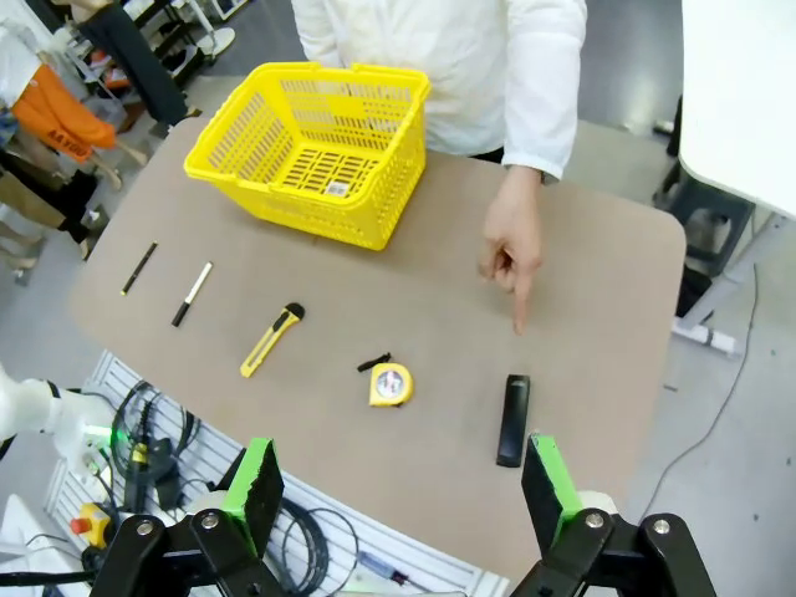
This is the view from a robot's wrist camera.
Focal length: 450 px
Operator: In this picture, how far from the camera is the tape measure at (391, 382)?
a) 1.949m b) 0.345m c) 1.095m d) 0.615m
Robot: d
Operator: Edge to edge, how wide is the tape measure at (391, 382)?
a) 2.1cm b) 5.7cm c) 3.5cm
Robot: b
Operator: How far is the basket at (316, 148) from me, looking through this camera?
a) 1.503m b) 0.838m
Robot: b
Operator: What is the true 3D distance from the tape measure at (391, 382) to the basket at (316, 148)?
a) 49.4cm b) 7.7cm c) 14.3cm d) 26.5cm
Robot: a
